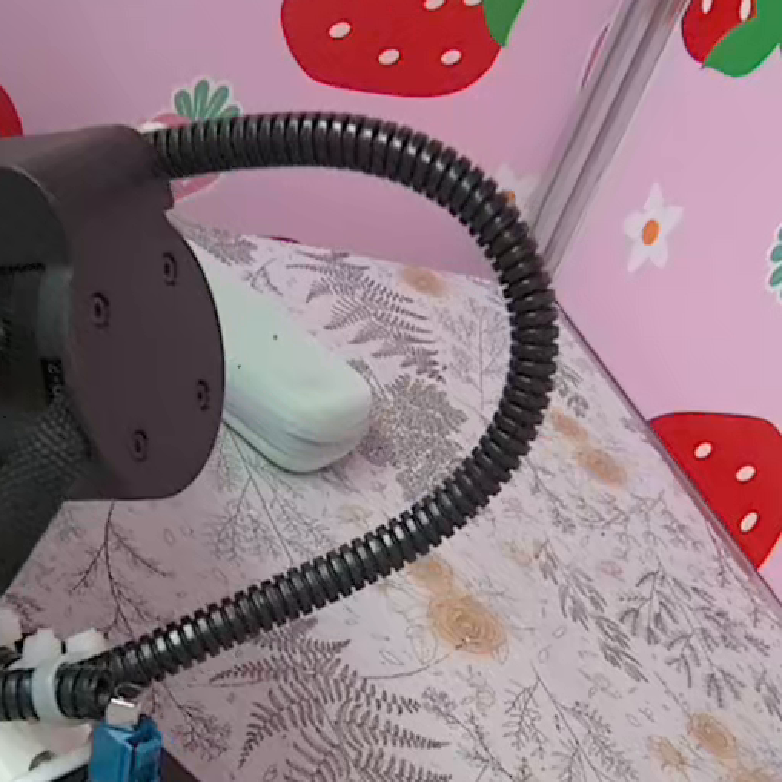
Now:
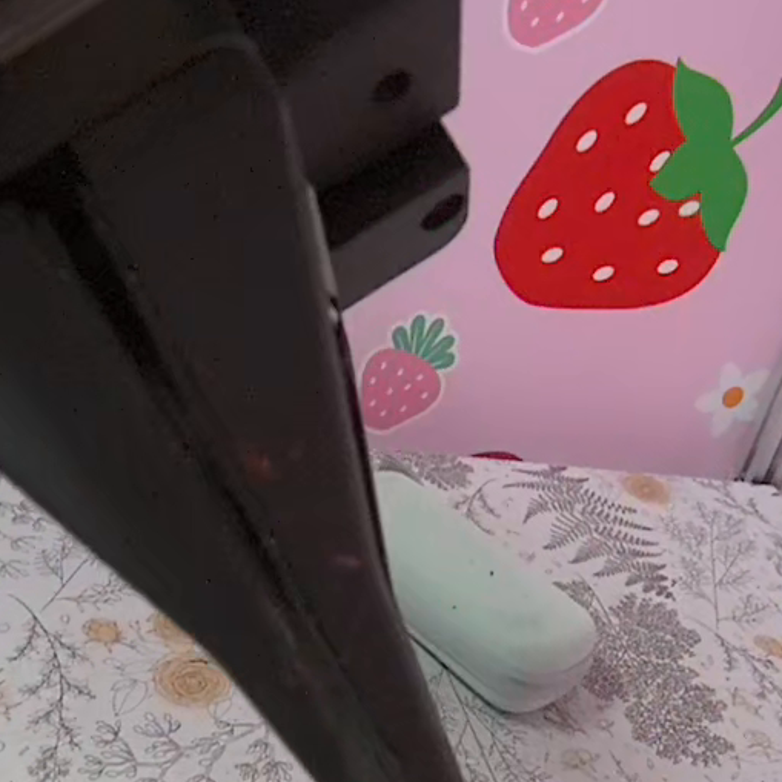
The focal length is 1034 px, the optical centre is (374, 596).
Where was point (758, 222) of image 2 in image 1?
[537, 19]
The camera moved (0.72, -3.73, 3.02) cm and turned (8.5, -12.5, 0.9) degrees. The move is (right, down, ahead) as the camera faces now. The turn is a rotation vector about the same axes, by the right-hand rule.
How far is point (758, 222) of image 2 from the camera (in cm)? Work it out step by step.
Same point in image 1: (537, 19)
Lens distortion: small, but non-square pixels can throw off triangulation
Depth: about 76.3 cm
